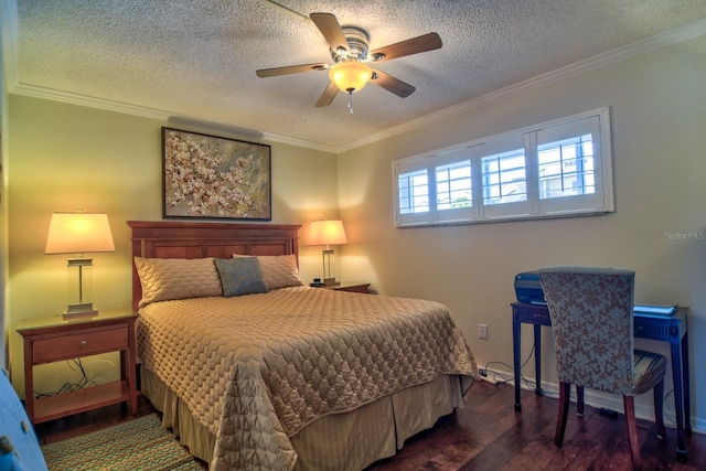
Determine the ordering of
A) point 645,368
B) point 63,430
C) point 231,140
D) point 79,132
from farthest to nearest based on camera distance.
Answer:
point 231,140
point 79,132
point 63,430
point 645,368

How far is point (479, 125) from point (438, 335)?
1891 millimetres

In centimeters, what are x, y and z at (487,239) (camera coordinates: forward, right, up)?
(309, 114, -4)

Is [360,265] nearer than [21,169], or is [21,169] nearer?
[21,169]

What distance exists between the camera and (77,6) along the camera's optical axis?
1834mm

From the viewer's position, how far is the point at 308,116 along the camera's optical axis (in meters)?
3.46

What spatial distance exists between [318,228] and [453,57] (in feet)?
7.19

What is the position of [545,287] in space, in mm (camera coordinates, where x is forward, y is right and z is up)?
(2031, 1074, -289)

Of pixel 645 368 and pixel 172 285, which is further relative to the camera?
pixel 172 285

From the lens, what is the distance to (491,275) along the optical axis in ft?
10.0

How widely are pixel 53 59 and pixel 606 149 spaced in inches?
143

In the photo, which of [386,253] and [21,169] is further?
[386,253]

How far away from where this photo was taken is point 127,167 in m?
3.07

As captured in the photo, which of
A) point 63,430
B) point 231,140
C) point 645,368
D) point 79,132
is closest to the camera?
point 645,368

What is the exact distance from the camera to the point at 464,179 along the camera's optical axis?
10.6ft

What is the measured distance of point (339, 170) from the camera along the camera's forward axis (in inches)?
180

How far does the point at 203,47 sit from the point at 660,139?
2.89m

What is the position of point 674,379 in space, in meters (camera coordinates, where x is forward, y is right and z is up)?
(1.92, 1.69, -0.76)

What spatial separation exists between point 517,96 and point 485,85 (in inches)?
11.2

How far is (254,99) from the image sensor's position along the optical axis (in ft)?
9.91

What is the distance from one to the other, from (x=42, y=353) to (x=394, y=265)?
2.87m

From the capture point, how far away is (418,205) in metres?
3.61

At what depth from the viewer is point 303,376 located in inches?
63.7
